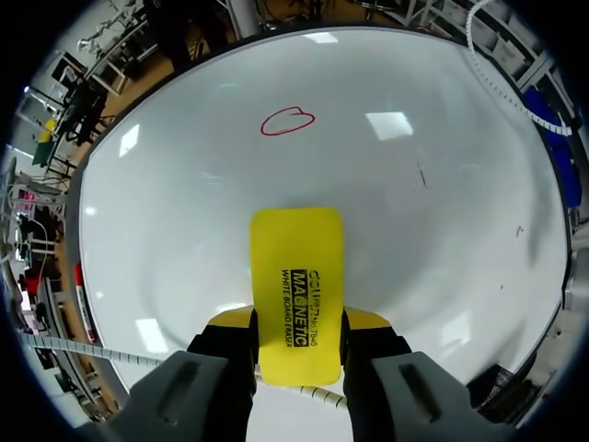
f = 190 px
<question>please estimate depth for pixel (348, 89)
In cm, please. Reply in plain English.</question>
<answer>The depth is 13.9 centimeters.</answer>
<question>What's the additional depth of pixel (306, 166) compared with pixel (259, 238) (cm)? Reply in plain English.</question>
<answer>by 4.1 centimeters</answer>
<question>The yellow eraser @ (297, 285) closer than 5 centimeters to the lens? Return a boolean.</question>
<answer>False</answer>
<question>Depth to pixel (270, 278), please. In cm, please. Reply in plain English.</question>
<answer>Maybe 8.9 centimeters.</answer>
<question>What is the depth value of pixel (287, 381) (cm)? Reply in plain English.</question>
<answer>It's 8.4 centimeters away.</answer>
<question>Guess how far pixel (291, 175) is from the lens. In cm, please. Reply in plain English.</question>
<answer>Somewhere near 13.3 centimeters.</answer>
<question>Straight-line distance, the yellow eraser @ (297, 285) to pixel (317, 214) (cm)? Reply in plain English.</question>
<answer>They're about 3.5 centimeters apart.</answer>
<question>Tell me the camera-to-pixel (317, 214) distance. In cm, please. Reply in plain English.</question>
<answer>Approximately 9.2 centimeters.</answer>
